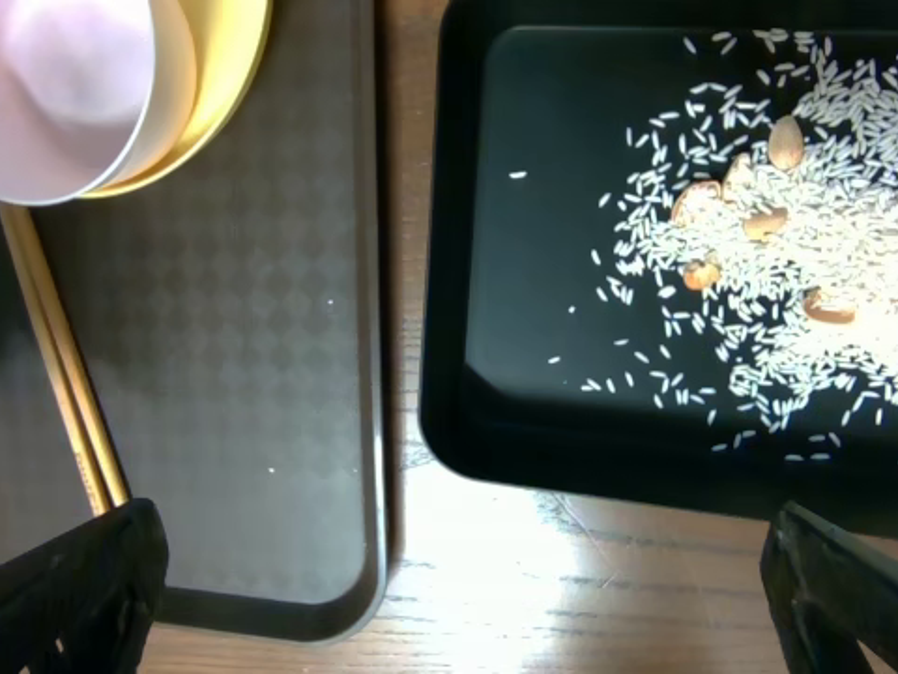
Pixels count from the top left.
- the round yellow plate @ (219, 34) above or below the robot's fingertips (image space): above
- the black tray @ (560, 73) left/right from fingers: right by 4 centimeters
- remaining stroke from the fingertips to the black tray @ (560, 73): 19 centimeters
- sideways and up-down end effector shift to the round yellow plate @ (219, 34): left by 10 centimeters / up by 8 centimeters
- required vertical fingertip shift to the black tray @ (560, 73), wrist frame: up by 7 centimeters
